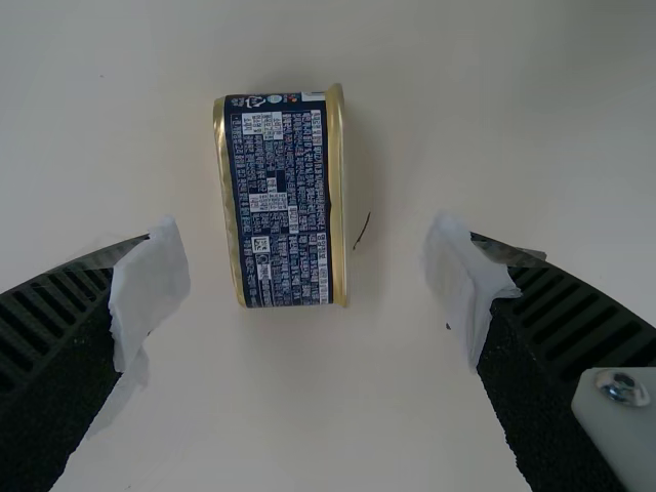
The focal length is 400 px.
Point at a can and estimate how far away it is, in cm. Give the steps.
Pixel: (279, 140)
Edge pixels: (278, 93), (281, 304)
Size in pixels = √((281 - 278)² + (304 - 93)²) = 211 px
True size ≈ 9.0 cm
Depth = focal length × true size / size in pixels = 400 × 9.0 / 211 = 17.1 cm
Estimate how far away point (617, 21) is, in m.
0.21
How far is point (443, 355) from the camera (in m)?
0.26
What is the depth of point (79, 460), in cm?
24.8
